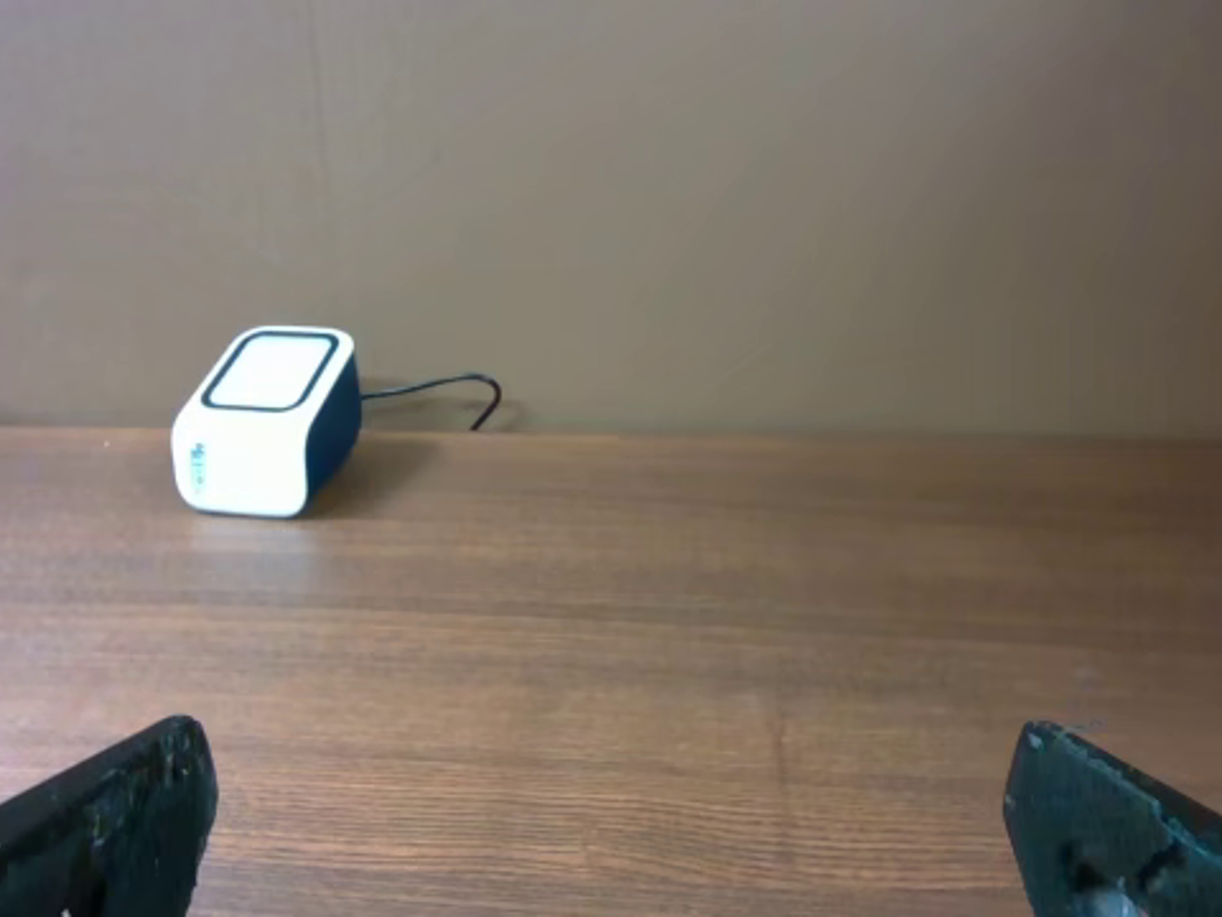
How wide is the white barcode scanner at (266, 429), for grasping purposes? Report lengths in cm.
It's about 11.2 cm across.
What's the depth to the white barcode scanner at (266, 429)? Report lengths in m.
The camera is 0.501 m from the white barcode scanner at (266, 429).
